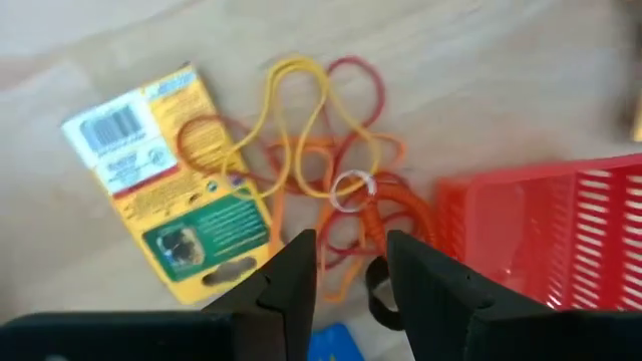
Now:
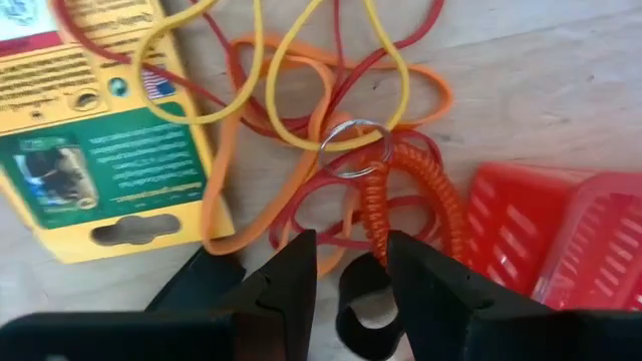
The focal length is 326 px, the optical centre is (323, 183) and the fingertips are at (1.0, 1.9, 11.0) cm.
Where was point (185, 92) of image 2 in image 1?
[249, 181]
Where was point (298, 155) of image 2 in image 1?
[320, 202]
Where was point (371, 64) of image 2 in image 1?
[352, 140]
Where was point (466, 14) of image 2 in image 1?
[400, 98]
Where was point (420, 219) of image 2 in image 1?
[406, 227]
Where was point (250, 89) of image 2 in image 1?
[287, 171]
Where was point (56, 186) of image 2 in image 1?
[180, 253]
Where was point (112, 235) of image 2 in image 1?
[215, 278]
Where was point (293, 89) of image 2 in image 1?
[310, 165]
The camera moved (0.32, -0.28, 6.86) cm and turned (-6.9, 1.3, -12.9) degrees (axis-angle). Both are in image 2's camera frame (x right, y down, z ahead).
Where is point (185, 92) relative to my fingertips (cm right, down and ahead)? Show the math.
Match in image 1: (249, 181)
Lens distortion: small
Corrected for the turn = (249, 181) rotated by (6.9, -1.3, 12.9) degrees = (247, 124)
Disparity in x = 247 − 185 = 62 px
Pixels from centre = 247 − 323 = -76 px
Depth = (focal length × move right − pixels from centre × move ahead) ÷ disparity = (326 × 0.32 − (-76) × 6.86) ÷ 62 = (104.32 − (-521.36)) ÷ 62 = 625.68 ÷ 62 = 10.1 cm
Right of the camera = (x − centre x) × depth ÷ focal length = (185 − 323) × 10.1 ÷ 326 = -4.3 cm
Down from the camera = (y − centre y) × depth ÷ focal length = (92 − 183) × 10.1 ÷ 326 = -2.8 cm
From the fingertips = (right, down, depth) − fingertips = (-4.3, -2.8, 10.1) − (1.0, 1.9, 11.0) = (-5.3, -4.7, -0.9) cm
Would the fingertips close on that exact spot? no
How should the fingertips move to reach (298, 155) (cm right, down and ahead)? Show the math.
Match in image 1: (320, 202)
Lens distortion: small
Corrected for the turn = (320, 202) rotated by (6.9, -1.3, 12.9) degrees = (313, 161)
Disparity in x = 313 − 298 = 15 px
Pixels from centre = 313 − 323 = -10 px
Depth = (focal length × move right − pixels from centre × move ahead) ÷ disparity = (326 × 0.32 − (-10) × 6.86) ÷ 15 = (104.32 − (-68.6)) ÷ 15 = 172.92 ÷ 15 = 11.5 cm
Right of the camera = (x − centre x) × depth ÷ focal length = (298 − 323) × 11.5 ÷ 326 = -0.9 cm
Down from the camera = (y − centre y) × depth ÷ focal length = (155 − 183) × 11.5 ÷ 326 = -1.0 cm
From the fingertips = (right, down, depth) − fingertips = (-0.9, -1.0, 11.5) − (1.0, 1.9, 11.0) = (-1.9, -2.9, 0.5) cm
Would the fingertips close on that exact spot? no
